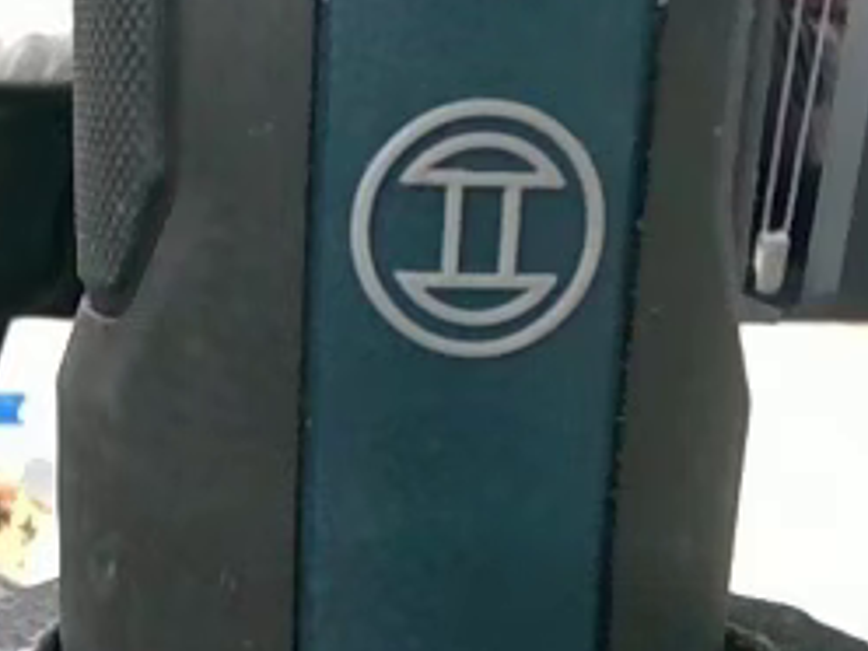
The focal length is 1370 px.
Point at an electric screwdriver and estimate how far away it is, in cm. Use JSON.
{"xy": [404, 376], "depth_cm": 6.4}
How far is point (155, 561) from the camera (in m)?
0.07
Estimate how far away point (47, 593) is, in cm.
8.4
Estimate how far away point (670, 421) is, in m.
0.07
